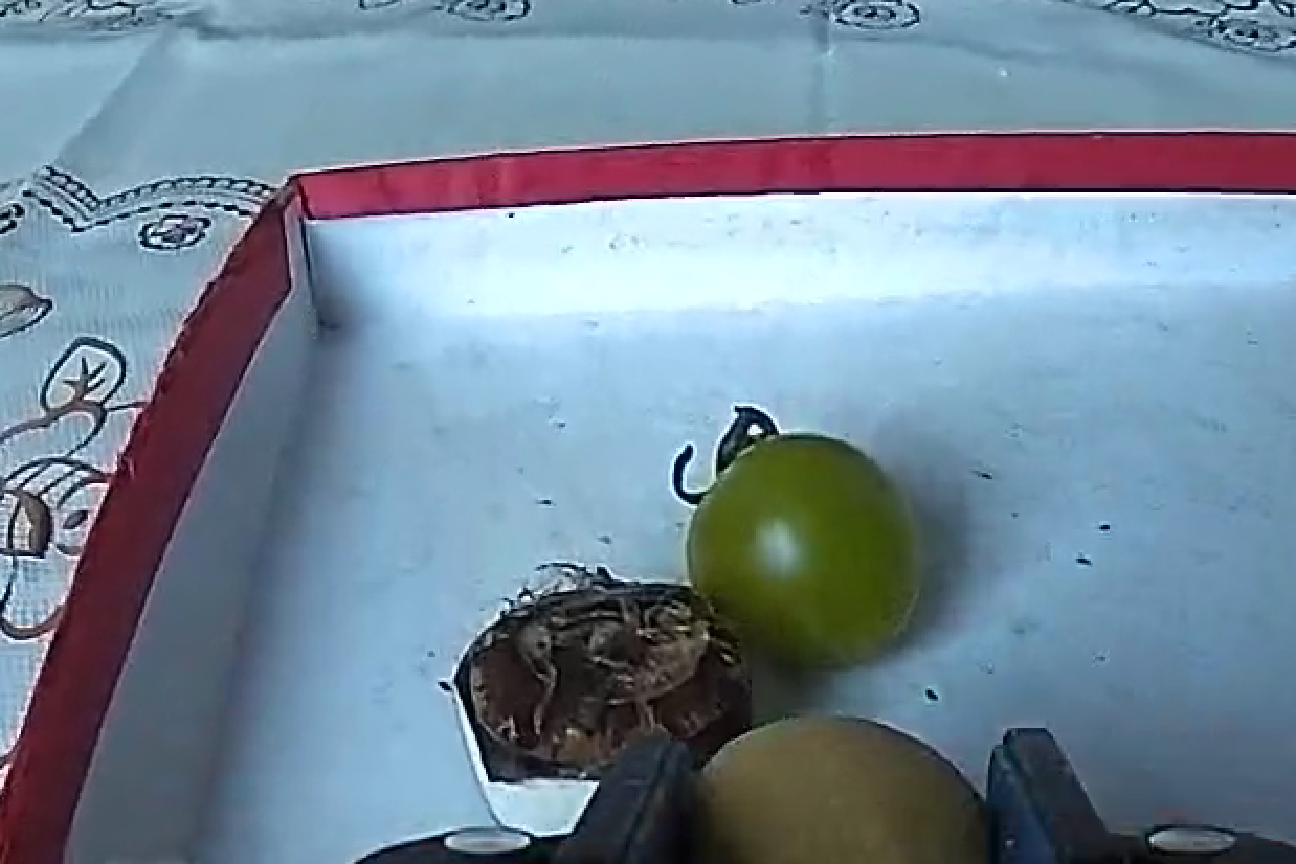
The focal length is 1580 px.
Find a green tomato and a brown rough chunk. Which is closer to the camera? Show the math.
Green tomato: at (802, 551), depth ≈ 22.4 cm
Brown rough chunk: at (608, 676), depth ≈ 20.1 cm
Compare the depths: 20.1 < 22.4
Closer to the camera: brown rough chunk
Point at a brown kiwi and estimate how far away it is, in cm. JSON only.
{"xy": [838, 844], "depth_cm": 13.6}
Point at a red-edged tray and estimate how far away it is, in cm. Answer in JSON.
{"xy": [980, 164], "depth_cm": 31.6}
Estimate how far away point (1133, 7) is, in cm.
49.4
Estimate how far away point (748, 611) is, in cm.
22.6
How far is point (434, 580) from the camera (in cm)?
25.2
